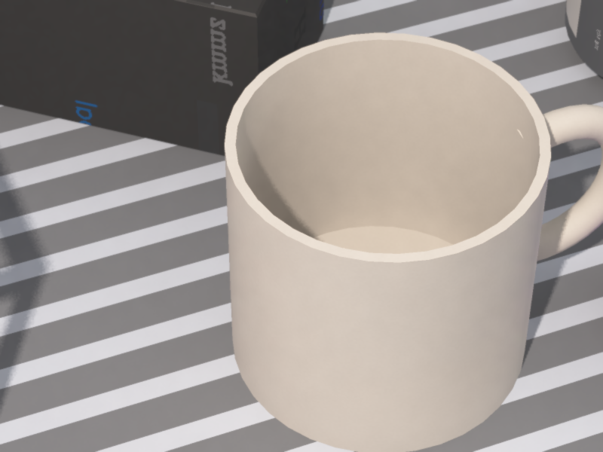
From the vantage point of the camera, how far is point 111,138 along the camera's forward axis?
2.110 ft

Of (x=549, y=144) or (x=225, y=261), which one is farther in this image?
(x=225, y=261)

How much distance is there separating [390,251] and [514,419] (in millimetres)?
72

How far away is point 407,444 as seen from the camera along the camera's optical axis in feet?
1.813

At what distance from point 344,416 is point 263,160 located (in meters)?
0.079

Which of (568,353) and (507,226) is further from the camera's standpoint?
(568,353)

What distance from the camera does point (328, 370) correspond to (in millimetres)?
531

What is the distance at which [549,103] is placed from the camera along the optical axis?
2.147 ft

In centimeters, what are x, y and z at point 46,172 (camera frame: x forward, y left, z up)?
(63.2, 8.4, 1.8)

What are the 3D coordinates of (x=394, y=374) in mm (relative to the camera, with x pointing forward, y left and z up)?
(528, -26, -41)

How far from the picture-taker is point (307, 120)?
0.568m

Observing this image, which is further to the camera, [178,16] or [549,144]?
[178,16]

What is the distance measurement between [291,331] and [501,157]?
8.5cm

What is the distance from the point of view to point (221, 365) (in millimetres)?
577

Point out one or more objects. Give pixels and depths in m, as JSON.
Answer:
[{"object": "mug", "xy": [390, 187], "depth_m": 0.597}]

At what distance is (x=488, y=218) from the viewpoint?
0.583m

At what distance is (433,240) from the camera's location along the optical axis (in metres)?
0.606

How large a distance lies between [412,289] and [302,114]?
8.4cm
